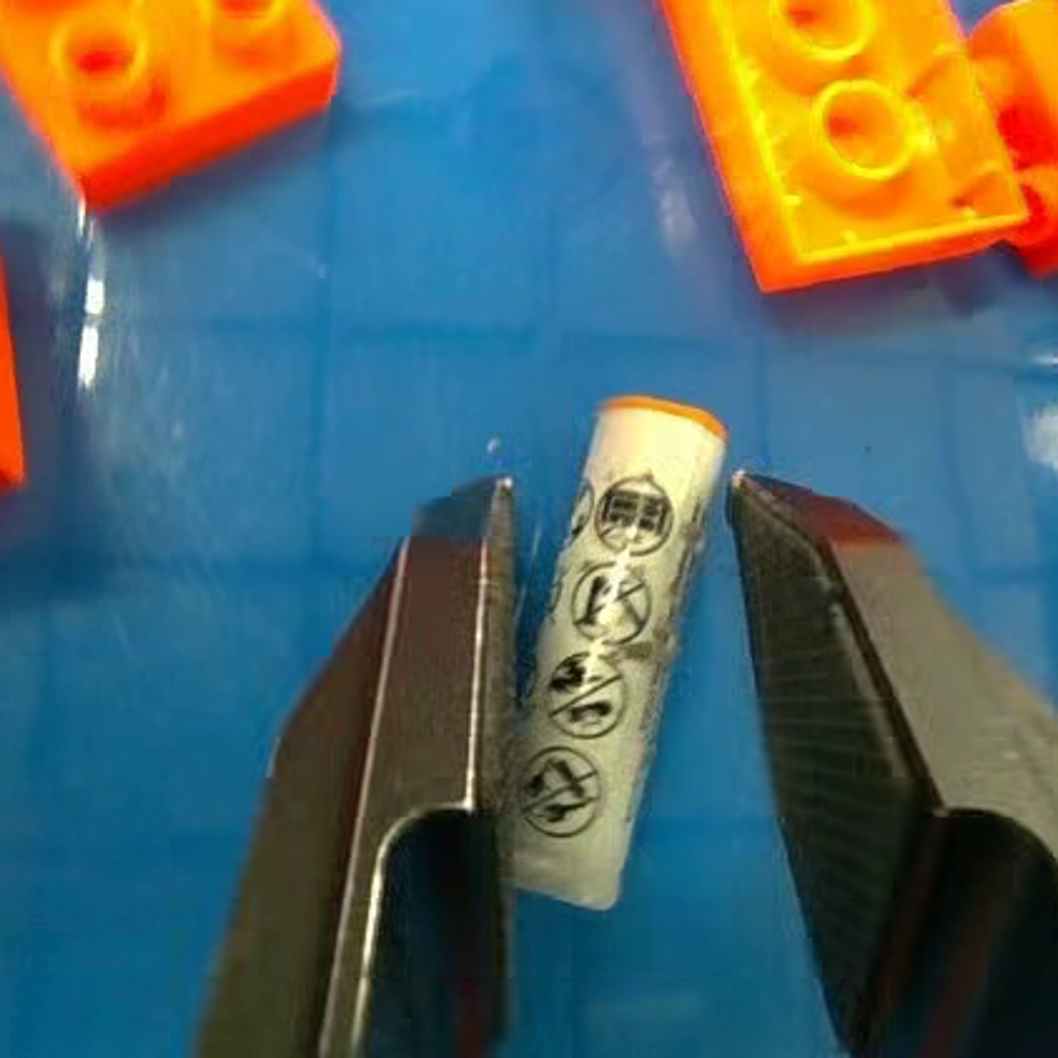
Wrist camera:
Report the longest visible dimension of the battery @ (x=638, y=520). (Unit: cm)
4.9 centimetres

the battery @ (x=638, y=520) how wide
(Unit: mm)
13 millimetres

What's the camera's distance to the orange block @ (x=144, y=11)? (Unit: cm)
10.3 centimetres

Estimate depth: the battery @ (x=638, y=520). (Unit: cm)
9.7 centimetres

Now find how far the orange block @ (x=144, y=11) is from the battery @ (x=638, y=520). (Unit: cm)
7.4 centimetres

